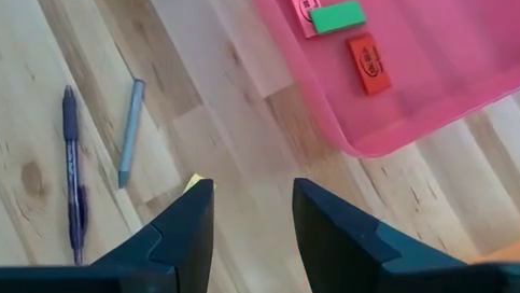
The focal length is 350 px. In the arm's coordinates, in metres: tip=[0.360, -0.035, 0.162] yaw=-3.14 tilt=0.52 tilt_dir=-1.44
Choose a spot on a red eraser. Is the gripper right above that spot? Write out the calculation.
Red eraser: at (376, 83)
Going straight down, the gripper lands at: (252, 190)
Offset right in the image ~ 0.098 m
Offset up in the image ~ 0.084 m
Image right, in the arm's axes = (cos(yaw), sin(yaw)) = (cos(-3.14), sin(-3.14)) = (-1.000, -0.002)
Image up, in the arm's axes = (-sin(yaw), cos(yaw)) = (0.002, -1.000)
Move = offset right * image right + offset up * image up = 0.098 * (-1.000, -0.002) + 0.084 * (0.002, -1.000) = (-0.098, -0.084) m
Goal = tip + move = (0.360, -0.035) + (-0.098, -0.084) = (0.262, -0.119) m
Distance to move = sqrt((-0.098)**2 + (-0.084)**2) = 0.129 m
Lined up (within 0.02 m)? 0.129 >= 0.02, so no
